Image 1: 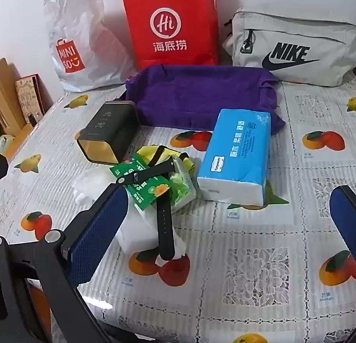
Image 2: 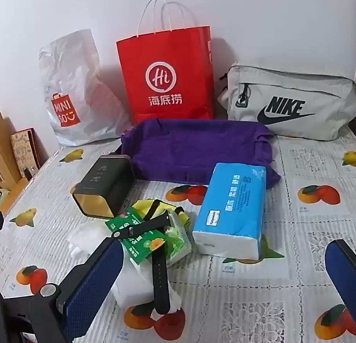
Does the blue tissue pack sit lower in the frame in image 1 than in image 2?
no
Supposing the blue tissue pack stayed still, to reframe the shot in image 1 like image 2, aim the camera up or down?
up
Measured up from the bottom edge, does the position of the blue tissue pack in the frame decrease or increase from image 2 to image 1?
increase
